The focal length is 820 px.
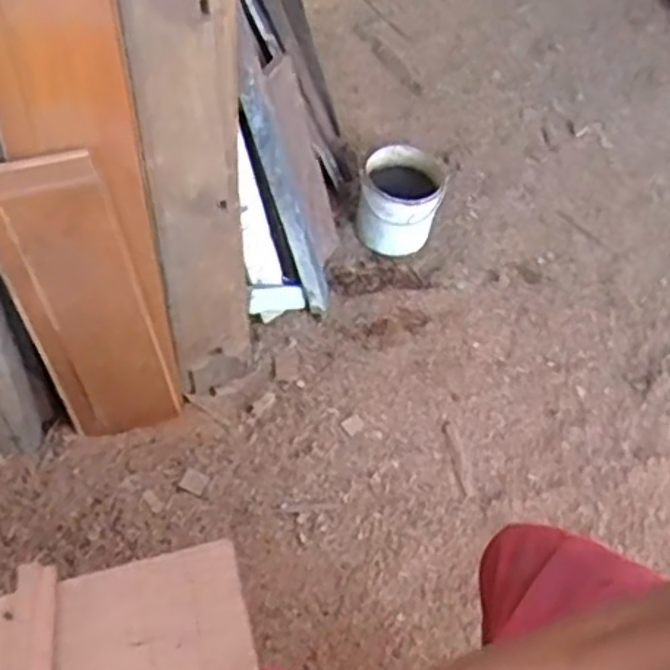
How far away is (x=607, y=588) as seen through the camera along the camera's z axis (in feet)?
2.300

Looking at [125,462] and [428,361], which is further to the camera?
[428,361]

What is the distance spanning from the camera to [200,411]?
1573 millimetres

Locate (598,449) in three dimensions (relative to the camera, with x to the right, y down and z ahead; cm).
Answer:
(51.7, 22.3, 161.3)

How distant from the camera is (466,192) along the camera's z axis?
199.1 centimetres

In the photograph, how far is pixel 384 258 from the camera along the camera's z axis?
185.6cm

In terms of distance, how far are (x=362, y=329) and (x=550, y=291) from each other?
474mm

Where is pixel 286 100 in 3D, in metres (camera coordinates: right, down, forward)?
(-0.091, -0.440, 1.529)

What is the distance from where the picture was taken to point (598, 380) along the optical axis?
1.726 meters

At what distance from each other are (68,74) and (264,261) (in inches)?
25.38

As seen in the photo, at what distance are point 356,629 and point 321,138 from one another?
991 millimetres

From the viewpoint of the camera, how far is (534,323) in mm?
1826

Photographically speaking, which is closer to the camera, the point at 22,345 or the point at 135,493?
the point at 22,345

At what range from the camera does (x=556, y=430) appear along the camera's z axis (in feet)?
5.398

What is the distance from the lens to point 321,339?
1.721 meters

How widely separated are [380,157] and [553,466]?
75.7 centimetres

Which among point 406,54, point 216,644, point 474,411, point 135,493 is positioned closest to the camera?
point 216,644

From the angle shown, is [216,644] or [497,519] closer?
[216,644]

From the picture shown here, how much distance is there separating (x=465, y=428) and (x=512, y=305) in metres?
0.373

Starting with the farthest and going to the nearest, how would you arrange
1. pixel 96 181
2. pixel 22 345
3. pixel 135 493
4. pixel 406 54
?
pixel 406 54
pixel 135 493
pixel 22 345
pixel 96 181

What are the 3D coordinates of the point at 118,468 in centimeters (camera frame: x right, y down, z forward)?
(-38.9, 23.9, 150.6)

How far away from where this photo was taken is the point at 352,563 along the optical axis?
1427mm

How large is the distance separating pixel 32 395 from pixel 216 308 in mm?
342
